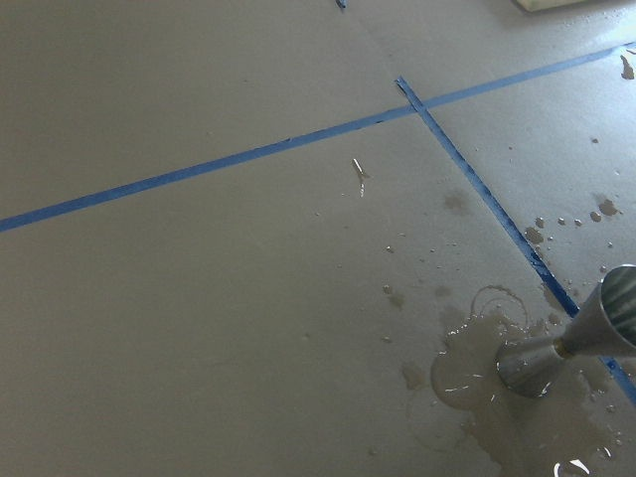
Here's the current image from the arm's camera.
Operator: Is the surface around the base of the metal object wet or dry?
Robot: Wet, with spilled liquid
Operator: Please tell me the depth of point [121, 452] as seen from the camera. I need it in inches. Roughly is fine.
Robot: 11 in
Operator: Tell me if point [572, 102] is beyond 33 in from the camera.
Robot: no
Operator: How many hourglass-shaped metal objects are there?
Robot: There is one hourglass-shaped metal object.
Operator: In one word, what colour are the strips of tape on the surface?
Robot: Blue
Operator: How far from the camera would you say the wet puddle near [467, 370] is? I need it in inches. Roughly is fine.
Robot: 13 in
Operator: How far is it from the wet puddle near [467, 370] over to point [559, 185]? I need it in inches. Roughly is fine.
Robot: 8 in
